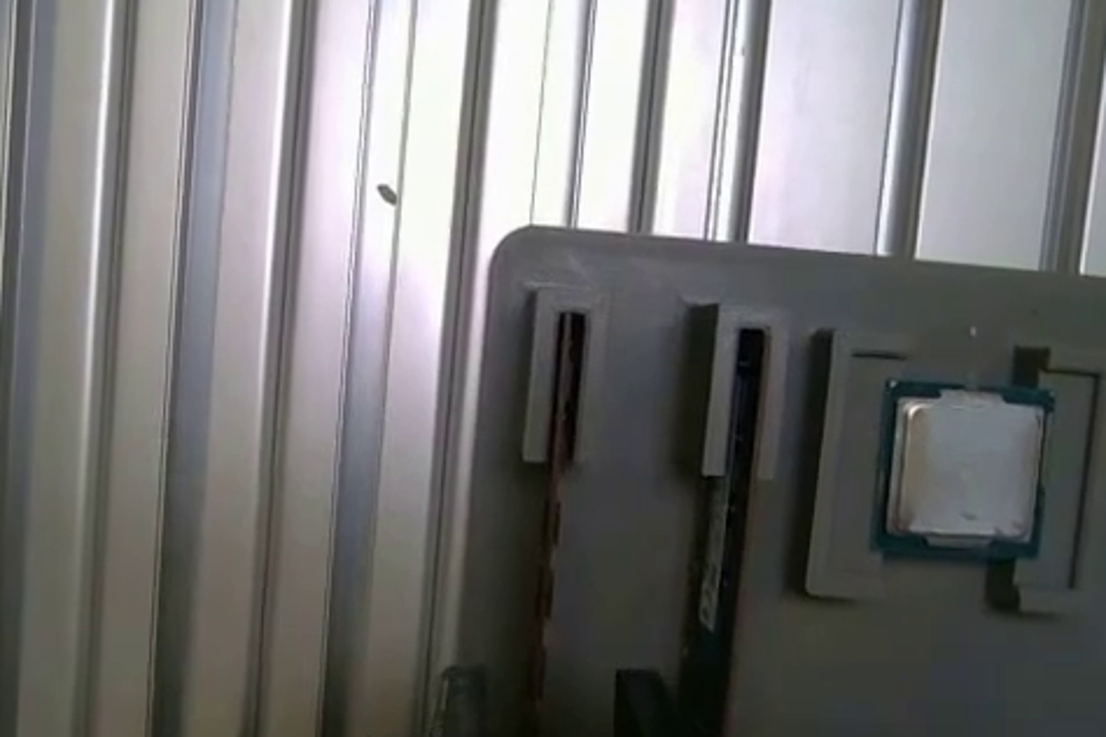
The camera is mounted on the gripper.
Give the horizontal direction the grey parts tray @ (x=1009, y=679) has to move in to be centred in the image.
left

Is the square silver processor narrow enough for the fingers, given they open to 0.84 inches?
no

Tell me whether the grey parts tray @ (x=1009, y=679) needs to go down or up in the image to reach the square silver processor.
up

